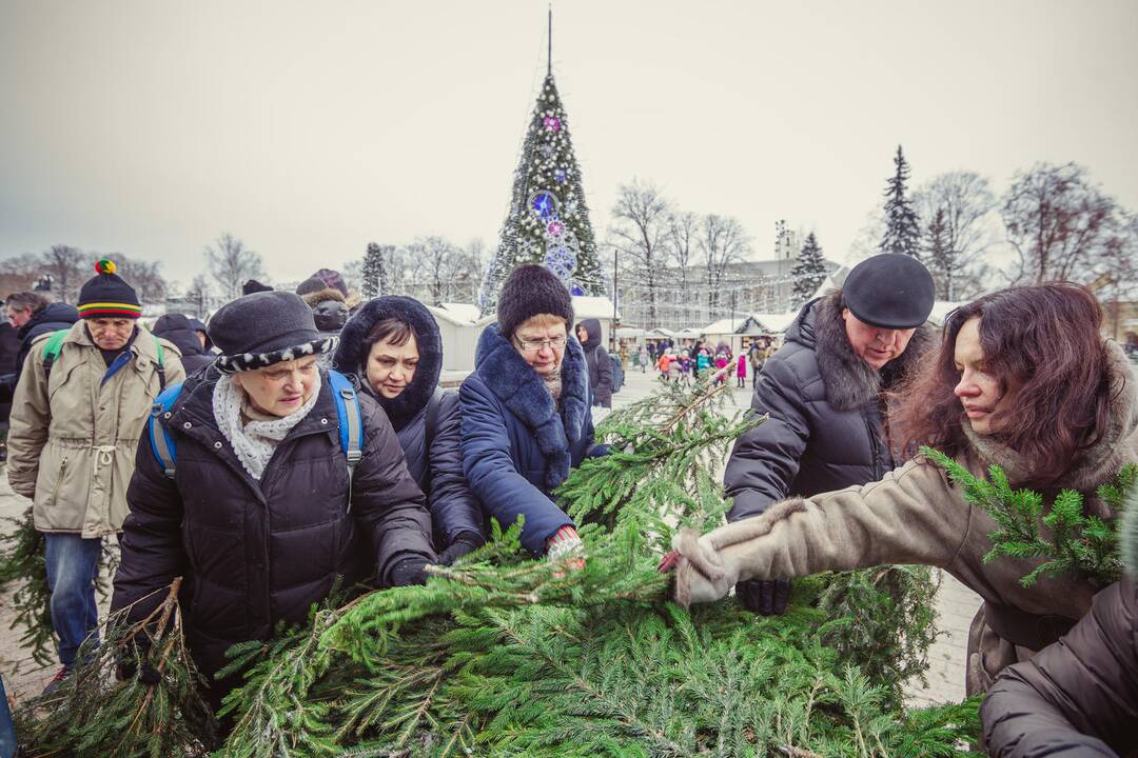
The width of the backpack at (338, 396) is 1 foot.
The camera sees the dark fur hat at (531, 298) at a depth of 6 feet.
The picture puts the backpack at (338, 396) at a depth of 5 feet.
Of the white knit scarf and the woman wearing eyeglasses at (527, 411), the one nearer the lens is the white knit scarf.
